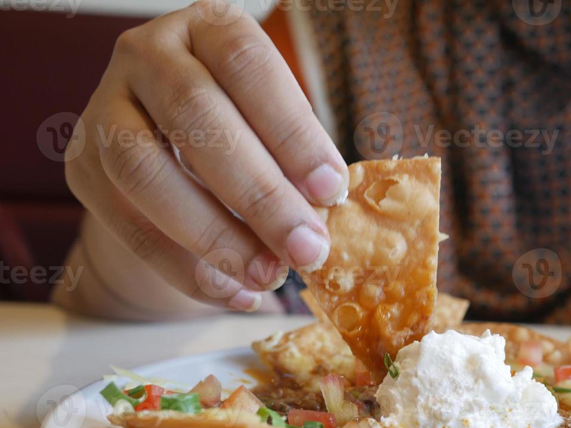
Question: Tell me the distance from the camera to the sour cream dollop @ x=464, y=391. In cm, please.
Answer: 32.6

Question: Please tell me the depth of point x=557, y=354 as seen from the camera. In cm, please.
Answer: 43.2

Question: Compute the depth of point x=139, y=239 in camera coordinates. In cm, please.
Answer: 41.9

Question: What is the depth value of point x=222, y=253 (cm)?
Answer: 35.9

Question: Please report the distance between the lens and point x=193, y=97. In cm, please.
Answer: 34.2

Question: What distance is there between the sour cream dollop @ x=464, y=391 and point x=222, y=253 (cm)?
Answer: 10.0

